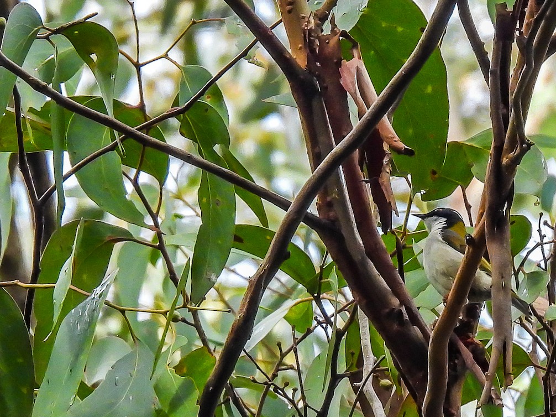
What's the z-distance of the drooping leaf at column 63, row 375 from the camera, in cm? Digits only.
65.4
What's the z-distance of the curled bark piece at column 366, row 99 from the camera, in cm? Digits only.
78.5
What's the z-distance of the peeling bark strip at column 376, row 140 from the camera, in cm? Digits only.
71.8
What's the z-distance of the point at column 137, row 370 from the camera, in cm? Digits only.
71.2
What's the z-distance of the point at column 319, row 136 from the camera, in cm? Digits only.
68.7
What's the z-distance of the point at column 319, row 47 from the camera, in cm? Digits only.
71.6
